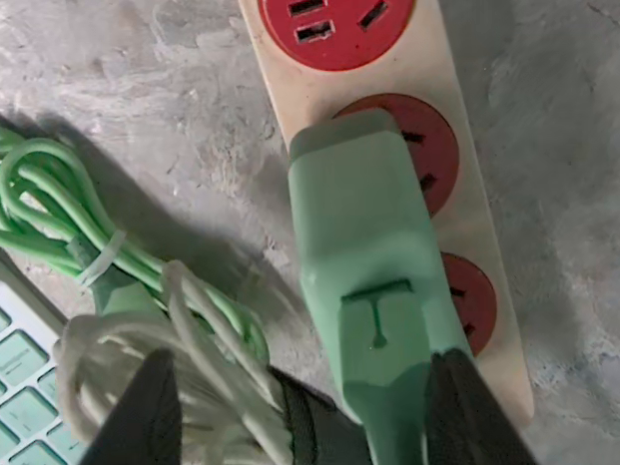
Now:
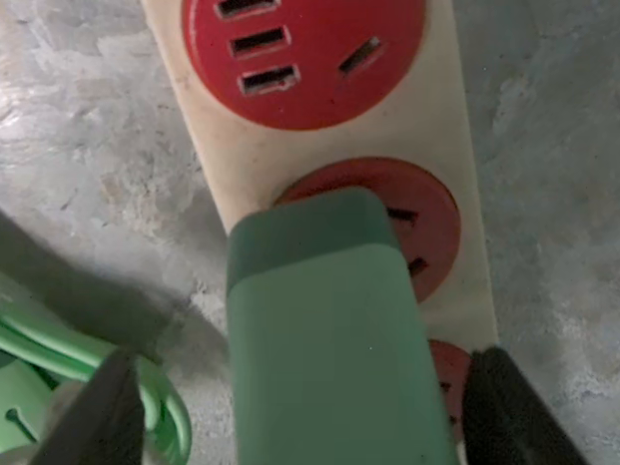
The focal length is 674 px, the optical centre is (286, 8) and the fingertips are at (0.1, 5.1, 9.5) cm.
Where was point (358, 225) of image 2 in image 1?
[376, 123]
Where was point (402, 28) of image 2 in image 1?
out of view
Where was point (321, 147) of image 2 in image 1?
[353, 86]
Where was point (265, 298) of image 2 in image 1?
[313, 168]
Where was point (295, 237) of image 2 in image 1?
[332, 132]
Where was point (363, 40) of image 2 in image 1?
[375, 3]
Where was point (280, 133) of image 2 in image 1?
[323, 74]
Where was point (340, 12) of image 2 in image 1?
out of view
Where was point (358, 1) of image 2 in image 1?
out of view
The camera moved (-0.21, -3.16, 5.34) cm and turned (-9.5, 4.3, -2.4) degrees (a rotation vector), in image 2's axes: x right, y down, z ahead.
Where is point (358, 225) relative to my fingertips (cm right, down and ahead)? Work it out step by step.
In image 1: (376, 123)
Lens distortion: small
Corrected for the turn = (376, 123) rotated by (9.5, -4.3, 2.4) degrees = (321, 12)
Shift in y = 12 - 225 = -213 px
Pixels from centre = 12 - 8 = 4 px
Depth = (focal length * move down - pixels from centre * move ahead) / shift = (674 * (-3.16) - 4 * 5.34) / (-213) = (-2129.84 - 21.36) / (-213) = -2151.2 / (-213) = 10.1 cm
Right of the camera ~ 1.1 cm
Down from the camera ~ 3.0 cm
Offset = (right, down, depth) - fingertips = (1.1, 3.0, 10.1) - (0.1, 5.1, 9.5) = (1.0, -2.1, 0.6) cm
Between the fingers? maybe
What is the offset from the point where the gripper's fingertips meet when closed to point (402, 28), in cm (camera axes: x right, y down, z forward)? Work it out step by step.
In image 1: out of view, so can't triangulate
Depth ~ 10.0 cm
Right of the camera = (x - centre x) * depth / focal length = (402 - 286) * 10.0 / 674 = 1.7 cm
Down from the camera = (y - centre y) * depth / focal length = (28 - 8) * 10.0 / 674 = 0.3 cm
Offset = (right, down, depth) - fingertips = (1.7, 0.3, 10.0) - (0.1, 5.1, 9.5) = (1.6, -4.8, 0.5) cm
Between the fingers? no
